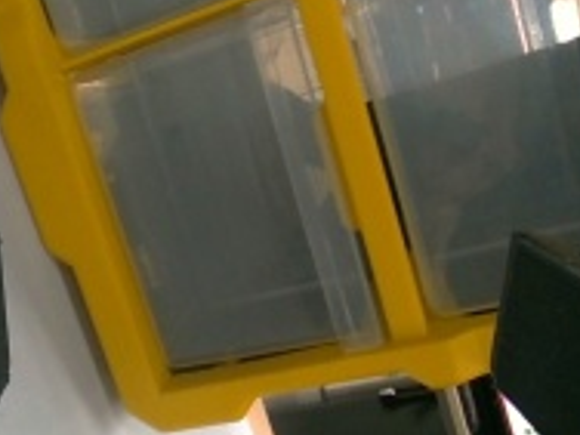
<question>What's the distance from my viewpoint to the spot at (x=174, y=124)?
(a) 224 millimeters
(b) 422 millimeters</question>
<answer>(a)</answer>
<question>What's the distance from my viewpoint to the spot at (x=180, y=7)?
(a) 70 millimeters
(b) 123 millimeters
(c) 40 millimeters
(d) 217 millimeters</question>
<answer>(d)</answer>
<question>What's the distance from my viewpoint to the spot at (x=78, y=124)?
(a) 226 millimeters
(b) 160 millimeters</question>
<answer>(a)</answer>
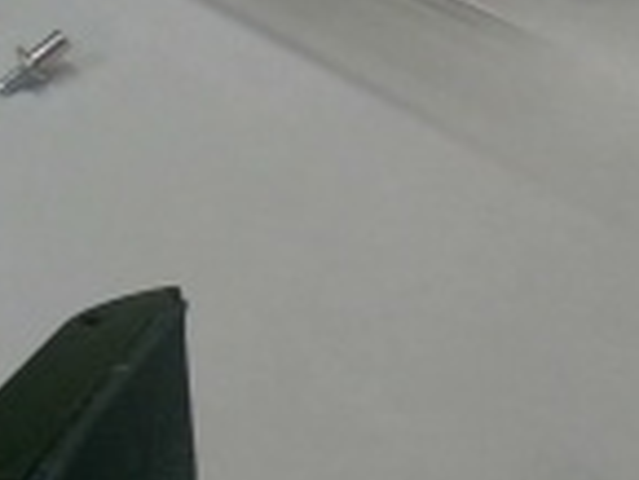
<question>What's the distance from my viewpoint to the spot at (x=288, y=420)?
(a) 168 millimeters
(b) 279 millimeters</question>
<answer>(a)</answer>
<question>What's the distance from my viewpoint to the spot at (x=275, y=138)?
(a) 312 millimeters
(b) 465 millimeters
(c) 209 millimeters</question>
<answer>(c)</answer>
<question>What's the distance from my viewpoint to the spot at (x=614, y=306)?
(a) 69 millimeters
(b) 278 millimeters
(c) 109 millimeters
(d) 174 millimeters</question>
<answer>(d)</answer>
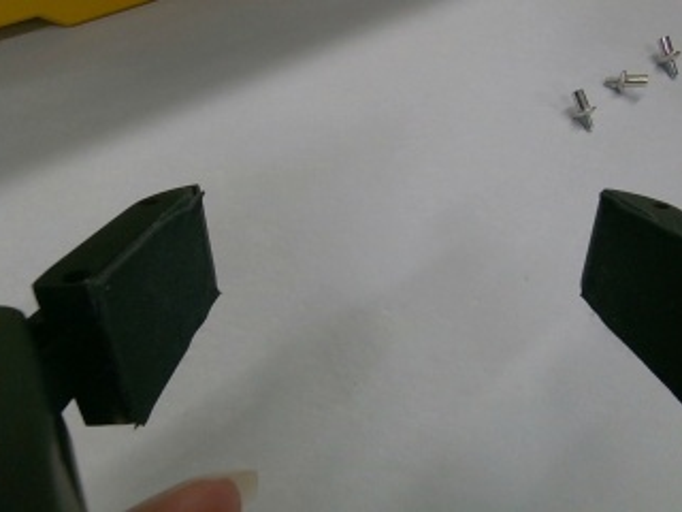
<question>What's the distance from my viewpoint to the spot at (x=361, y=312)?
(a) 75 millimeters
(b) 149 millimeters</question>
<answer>(b)</answer>
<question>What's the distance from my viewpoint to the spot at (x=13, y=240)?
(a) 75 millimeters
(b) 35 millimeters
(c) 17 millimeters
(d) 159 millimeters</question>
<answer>(d)</answer>
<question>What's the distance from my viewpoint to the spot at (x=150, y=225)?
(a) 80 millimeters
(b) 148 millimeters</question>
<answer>(a)</answer>
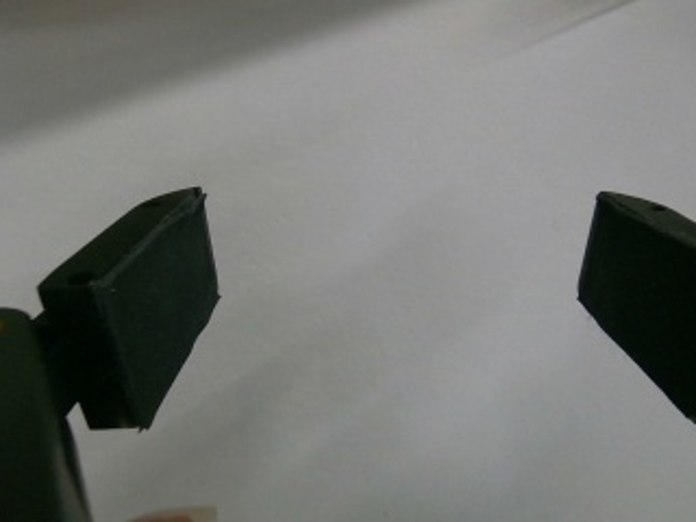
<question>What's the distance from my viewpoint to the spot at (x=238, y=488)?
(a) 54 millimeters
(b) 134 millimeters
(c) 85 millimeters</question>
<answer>(b)</answer>
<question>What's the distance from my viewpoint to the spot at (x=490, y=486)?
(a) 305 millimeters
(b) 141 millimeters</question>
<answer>(b)</answer>
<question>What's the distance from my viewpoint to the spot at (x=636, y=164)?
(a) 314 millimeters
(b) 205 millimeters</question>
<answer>(b)</answer>
